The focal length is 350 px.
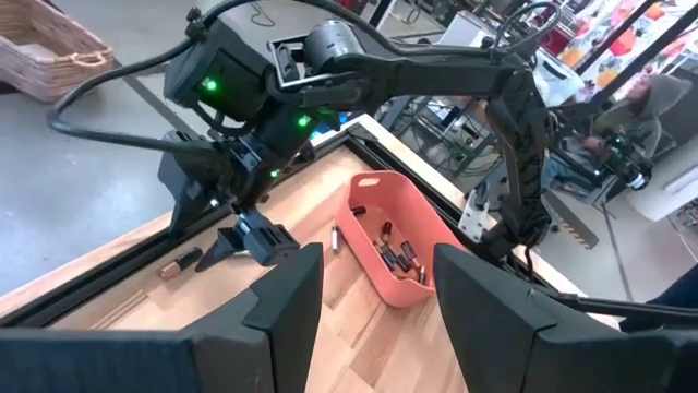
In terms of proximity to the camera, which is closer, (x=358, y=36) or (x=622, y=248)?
(x=358, y=36)

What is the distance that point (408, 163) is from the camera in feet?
2.633

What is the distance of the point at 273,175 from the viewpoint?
0.333 metres

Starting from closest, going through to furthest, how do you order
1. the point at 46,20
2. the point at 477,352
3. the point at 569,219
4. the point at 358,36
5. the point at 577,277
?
the point at 477,352, the point at 358,36, the point at 46,20, the point at 577,277, the point at 569,219

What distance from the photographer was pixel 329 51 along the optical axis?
0.934 feet

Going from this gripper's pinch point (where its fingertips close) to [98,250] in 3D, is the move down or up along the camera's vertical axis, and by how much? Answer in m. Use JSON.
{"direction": "down", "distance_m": 0.032}

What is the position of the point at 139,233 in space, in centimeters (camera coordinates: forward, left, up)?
(38.7, 23.4, -3.7)

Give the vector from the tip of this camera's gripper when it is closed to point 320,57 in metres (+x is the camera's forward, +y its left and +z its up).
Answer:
(0.178, 0.036, 0.135)

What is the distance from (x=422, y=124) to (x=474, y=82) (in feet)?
8.066

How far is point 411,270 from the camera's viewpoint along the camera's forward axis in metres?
0.558

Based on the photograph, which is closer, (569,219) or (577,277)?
(577,277)

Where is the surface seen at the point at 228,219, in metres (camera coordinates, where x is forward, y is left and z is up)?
(0.459, 0.159, -0.026)

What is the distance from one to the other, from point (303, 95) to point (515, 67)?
0.231m

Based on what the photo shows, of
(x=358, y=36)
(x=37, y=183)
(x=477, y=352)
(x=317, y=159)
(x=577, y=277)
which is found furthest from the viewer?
(x=577, y=277)

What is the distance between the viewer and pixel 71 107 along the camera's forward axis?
4.985 feet

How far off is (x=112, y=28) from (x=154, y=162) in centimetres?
111.9

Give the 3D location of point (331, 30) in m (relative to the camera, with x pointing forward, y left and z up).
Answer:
(0.301, 0.017, 0.145)

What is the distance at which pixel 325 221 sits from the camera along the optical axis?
0.546 meters

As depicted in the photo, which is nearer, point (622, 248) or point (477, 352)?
point (477, 352)

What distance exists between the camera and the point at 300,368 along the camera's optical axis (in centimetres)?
7.8

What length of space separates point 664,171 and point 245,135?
603.8 cm

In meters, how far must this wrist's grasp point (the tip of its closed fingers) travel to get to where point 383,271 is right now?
0.376

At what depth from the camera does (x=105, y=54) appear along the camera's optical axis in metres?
1.517

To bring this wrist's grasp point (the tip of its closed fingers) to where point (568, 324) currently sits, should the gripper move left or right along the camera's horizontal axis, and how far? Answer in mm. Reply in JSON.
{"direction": "right", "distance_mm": 27}

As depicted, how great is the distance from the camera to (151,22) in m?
2.305

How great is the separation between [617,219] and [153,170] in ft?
16.416

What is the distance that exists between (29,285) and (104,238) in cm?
107.5
